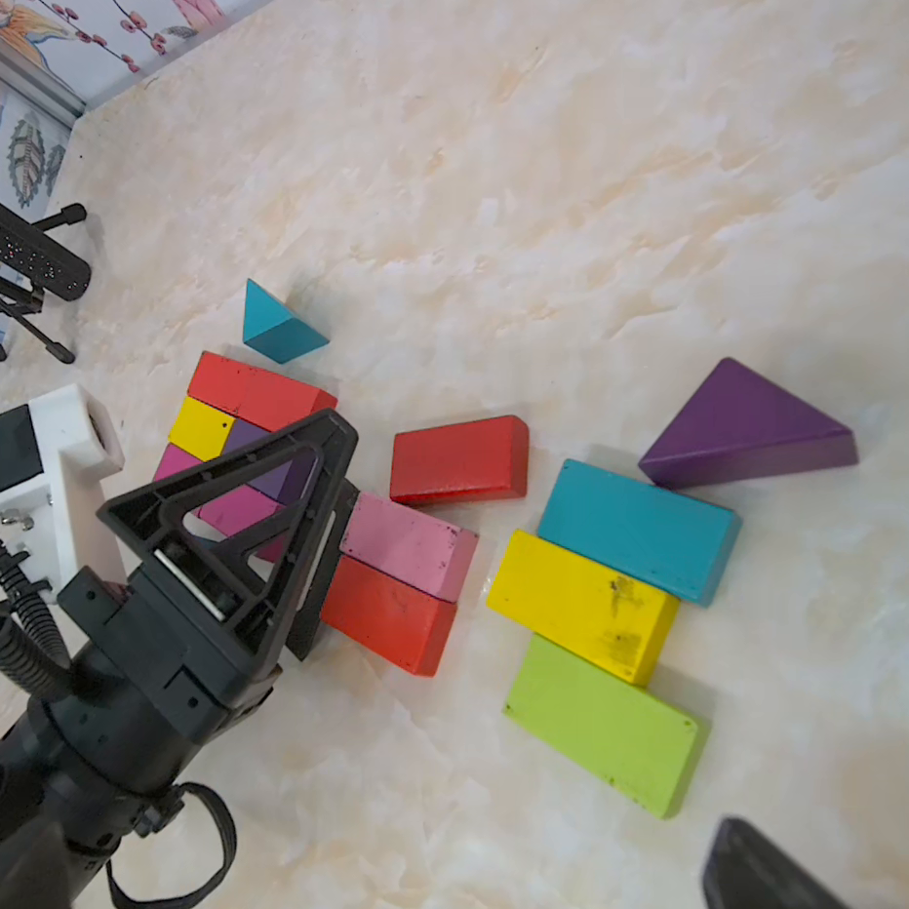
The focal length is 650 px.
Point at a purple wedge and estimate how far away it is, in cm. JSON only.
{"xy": [744, 426], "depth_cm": 19.6}
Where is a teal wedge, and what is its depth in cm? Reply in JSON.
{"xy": [282, 325], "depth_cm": 35.3}
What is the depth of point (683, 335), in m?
0.247
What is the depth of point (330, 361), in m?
0.367
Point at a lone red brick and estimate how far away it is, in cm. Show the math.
Pixel: (458, 457)
Edge pixels: (455, 423), (462, 502)
Apparent size = sqrt((462 - 455)^2 + (502 - 423)^2) = 79 px
Actual size: about 3.2 cm
Depth = focal length * actual size / apparent size = 650 * 3.2 / 79 = 26.3 cm
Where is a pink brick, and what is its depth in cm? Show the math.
Pixel: (406, 545)
Edge pixels: (396, 579), (422, 513)
Apparent size = sqrt((422 - 396)^2 + (579 - 513)^2) = 71 px
Actual size: about 2.8 cm
Depth = focal length * actual size / apparent size = 650 * 2.8 / 71 = 25.6 cm
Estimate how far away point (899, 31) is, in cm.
22.6
